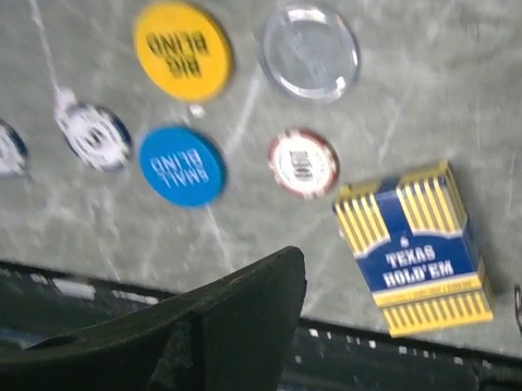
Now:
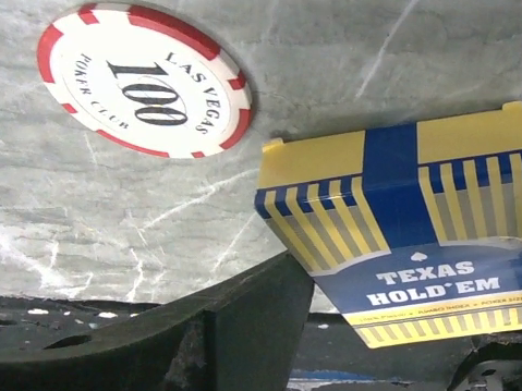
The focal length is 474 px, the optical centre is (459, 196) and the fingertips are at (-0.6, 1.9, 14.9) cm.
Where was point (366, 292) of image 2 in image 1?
[382, 271]
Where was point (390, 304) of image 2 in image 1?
[396, 285]
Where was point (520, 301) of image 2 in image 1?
[469, 286]
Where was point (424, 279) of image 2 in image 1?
[410, 260]
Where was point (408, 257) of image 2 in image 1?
[399, 241]
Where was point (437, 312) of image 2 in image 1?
[424, 295]
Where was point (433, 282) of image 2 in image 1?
[415, 263]
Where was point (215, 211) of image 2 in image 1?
[318, 234]
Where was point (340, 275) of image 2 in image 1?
[369, 256]
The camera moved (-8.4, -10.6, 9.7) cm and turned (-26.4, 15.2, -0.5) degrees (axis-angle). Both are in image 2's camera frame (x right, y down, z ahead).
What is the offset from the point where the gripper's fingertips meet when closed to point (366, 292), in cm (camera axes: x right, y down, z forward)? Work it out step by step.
Match in image 1: (382, 271)
Lens distortion: small
Corrected for the turn = (382, 271) rotated by (26.4, -15.2, 0.5) degrees = (236, 41)
Shift in y = 41 − 292 = -251 px
Pixels from centre = 41 − 196 = -155 px
Depth = (focal length × move down − pixels from centre × move ahead) / shift = (474 × (-10.6) − (-155) × 9.7) / (-251) = (-5024.4 − (-1503.5)) / (-251) = -3520.9 / (-251) = 14.0 cm
Right of the camera = (x − centre x) × depth / focal length = (366 − 459) × 14.0 / 474 = -2.7 cm
Down from the camera = (y − centre y) × depth / focal length = (292 − 196) × 14.0 / 474 = 2.8 cm
From the fingertips = (right, down, depth) − fingertips = (-2.7, 2.8, 14.0) − (-0.6, 1.9, 14.9) = (-2.1, 0.9, -0.9) cm
Between the fingers? maybe
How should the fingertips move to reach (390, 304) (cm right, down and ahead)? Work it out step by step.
Match in image 1: (396, 285)
Lens distortion: small
Corrected for the turn = (396, 285) rotated by (26.4, -15.2, 0.5) degrees = (255, 58)
Shift in y = 58 − 304 = -246 px
Pixels from centre = 58 − 196 = -138 px
Depth = (focal length × move down − pixels from centre × move ahead) / shift = (474 × (-10.6) − (-138) × 9.7) / (-246) = (-5024.4 − (-1338.6)) / (-246) = -3685.8 / (-246) = 15.0 cm
Right of the camera = (x − centre x) × depth / focal length = (390 − 459) × 15.0 / 474 = -2.2 cm
Down from the camera = (y − centre y) × depth / focal length = (304 − 196) × 15.0 / 474 = 3.4 cm
From the fingertips = (right, down, depth) − fingertips = (-2.2, 3.4, 15.0) − (-0.6, 1.9, 14.9) = (-1.6, 1.5, 0.1) cm
Between the fingers? maybe
